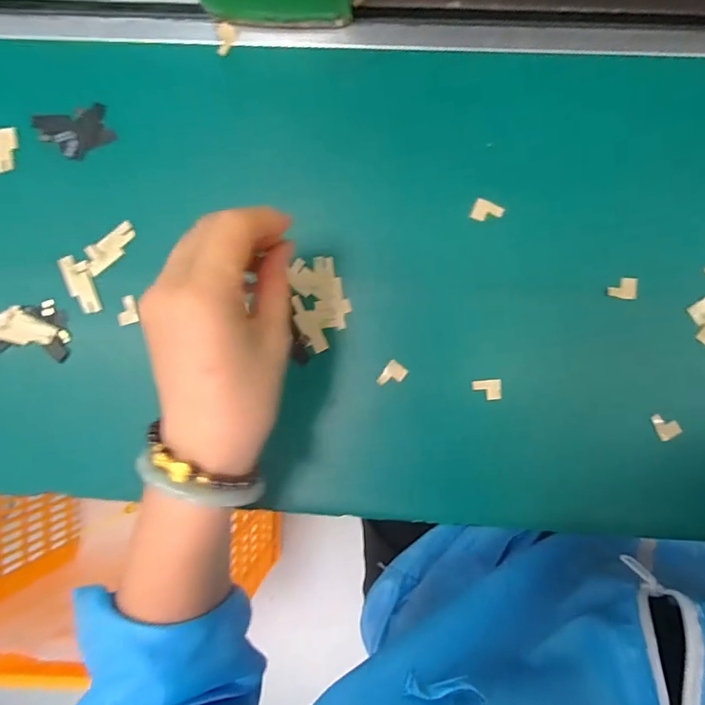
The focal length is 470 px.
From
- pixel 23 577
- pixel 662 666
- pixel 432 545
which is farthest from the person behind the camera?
pixel 23 577

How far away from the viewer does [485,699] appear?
23.5cm

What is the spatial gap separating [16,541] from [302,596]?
0.557m

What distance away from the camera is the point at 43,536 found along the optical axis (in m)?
0.965

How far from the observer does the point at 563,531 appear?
351mm

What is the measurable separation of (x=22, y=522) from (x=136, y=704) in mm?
845

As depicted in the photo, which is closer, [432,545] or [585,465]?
[585,465]

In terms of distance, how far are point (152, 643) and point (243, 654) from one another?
69 millimetres

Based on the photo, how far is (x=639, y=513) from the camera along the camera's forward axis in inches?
12.81

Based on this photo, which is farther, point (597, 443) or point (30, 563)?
point (30, 563)

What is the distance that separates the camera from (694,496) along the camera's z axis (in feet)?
1.007

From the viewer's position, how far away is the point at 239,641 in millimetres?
296

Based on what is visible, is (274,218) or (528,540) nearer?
(274,218)

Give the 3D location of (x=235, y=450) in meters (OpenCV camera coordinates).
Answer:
(-0.055, 0.047, 0.226)

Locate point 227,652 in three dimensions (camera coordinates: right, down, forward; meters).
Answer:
(-0.074, 0.182, 0.281)

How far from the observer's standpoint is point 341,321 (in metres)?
0.307

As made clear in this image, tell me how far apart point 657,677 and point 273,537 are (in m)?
0.942

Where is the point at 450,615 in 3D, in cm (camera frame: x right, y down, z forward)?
(6.0, 16.2, 27.5)

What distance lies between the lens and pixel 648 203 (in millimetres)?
325

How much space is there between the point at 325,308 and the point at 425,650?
0.696ft

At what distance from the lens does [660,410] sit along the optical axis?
0.323m

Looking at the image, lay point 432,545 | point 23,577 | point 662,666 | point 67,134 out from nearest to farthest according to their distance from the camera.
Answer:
point 662,666 < point 67,134 < point 432,545 < point 23,577

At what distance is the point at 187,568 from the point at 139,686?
72 mm
